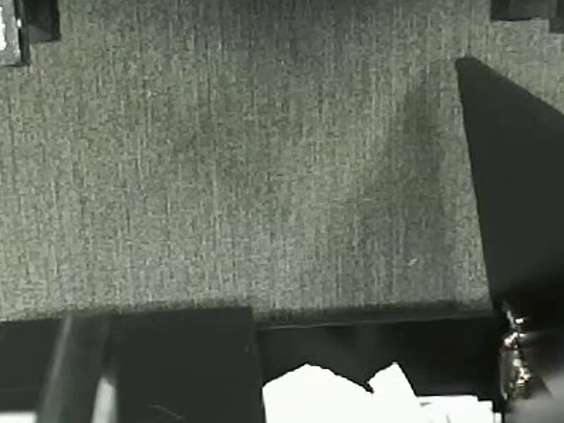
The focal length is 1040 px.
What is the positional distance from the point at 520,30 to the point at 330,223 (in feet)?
1.049

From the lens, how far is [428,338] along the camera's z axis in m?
1.238

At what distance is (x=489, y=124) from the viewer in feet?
3.571

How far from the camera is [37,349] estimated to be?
4.044 feet

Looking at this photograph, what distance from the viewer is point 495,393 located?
4.101 ft

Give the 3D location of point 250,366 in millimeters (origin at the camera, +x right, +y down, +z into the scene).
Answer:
(-33, 162, 1076)

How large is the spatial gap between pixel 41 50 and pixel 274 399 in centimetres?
50.7

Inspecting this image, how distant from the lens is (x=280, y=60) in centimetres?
125.1

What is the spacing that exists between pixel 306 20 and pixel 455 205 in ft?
0.950

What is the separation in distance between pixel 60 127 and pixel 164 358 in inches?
13.08

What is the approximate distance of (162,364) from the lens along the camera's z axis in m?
1.148

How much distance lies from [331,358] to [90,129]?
0.410 m

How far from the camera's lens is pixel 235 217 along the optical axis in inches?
51.68

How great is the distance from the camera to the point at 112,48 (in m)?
1.255

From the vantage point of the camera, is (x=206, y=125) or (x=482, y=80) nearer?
(x=482, y=80)

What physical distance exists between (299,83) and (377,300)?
0.294 meters

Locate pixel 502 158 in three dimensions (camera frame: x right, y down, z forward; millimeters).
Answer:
(220, -53, 1064)

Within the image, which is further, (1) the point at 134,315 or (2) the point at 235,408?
(1) the point at 134,315

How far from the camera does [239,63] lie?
1.254 metres

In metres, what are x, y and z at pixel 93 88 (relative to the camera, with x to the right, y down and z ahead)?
(-0.233, -0.151, 1.272)
